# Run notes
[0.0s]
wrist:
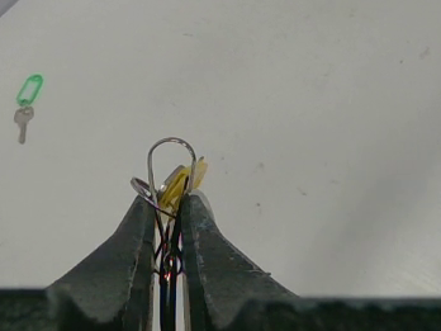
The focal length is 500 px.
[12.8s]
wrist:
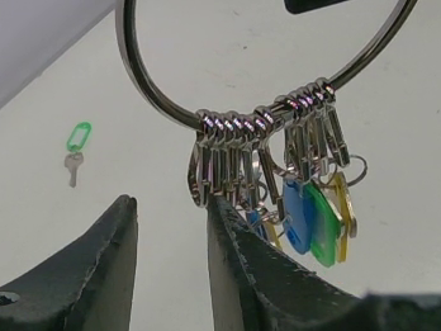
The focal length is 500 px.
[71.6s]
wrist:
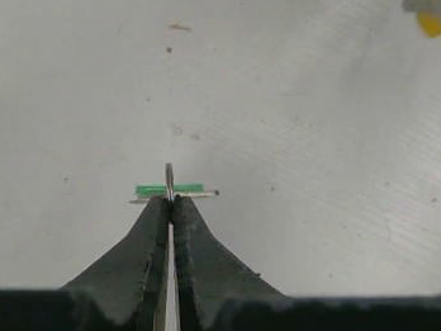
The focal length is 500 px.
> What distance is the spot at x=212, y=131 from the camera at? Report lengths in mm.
about 323 mm
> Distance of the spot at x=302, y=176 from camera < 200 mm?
no
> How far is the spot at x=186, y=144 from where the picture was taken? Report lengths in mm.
about 323 mm
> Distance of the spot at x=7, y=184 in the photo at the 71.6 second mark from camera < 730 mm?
yes
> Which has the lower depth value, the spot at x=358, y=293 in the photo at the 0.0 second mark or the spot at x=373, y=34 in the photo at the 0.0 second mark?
the spot at x=358, y=293 in the photo at the 0.0 second mark
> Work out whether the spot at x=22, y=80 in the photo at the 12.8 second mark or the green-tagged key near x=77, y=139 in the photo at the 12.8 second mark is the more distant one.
the spot at x=22, y=80 in the photo at the 12.8 second mark
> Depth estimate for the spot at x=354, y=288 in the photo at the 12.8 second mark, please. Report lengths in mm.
about 462 mm
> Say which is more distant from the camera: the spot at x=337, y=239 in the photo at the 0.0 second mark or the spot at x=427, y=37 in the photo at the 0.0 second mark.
the spot at x=427, y=37 in the photo at the 0.0 second mark
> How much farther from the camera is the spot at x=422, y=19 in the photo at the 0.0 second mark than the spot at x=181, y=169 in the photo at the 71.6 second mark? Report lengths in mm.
221 mm
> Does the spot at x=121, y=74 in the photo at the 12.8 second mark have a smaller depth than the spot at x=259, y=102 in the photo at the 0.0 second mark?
no
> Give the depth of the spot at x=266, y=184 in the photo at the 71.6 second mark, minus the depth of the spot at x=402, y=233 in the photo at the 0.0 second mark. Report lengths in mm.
-113 mm
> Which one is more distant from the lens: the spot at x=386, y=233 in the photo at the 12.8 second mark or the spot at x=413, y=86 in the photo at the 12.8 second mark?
the spot at x=413, y=86 in the photo at the 12.8 second mark
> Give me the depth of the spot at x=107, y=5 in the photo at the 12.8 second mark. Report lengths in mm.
about 814 mm
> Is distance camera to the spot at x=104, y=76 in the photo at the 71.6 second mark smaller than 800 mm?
yes
